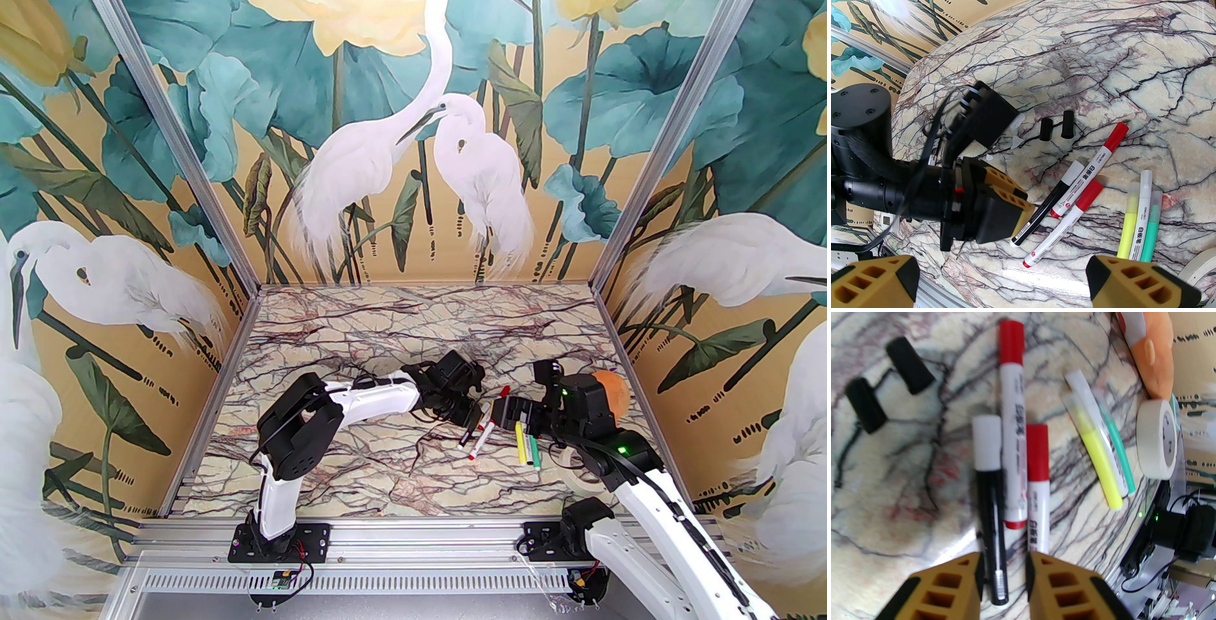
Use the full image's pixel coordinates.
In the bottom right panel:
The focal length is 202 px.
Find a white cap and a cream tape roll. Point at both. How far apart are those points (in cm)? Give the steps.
White cap: at (986, 447), depth ≈ 11.3 cm
Cream tape roll: at (1155, 438), depth ≈ 19.0 cm
Difference in the image plane ≈ 19.5 cm
Depth difference = 19.0 − 11.3 = 7.7 cm
Total distance = √(difference in the image plane² + depth difference²) = √(19.5² + 7.7²) = 21.0 cm
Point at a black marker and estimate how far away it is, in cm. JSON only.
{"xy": [990, 498], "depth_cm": 11.5}
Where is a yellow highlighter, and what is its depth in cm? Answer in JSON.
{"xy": [1102, 456], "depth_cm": 16.3}
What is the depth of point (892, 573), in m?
0.100
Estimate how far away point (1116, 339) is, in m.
0.202
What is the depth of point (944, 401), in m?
0.113
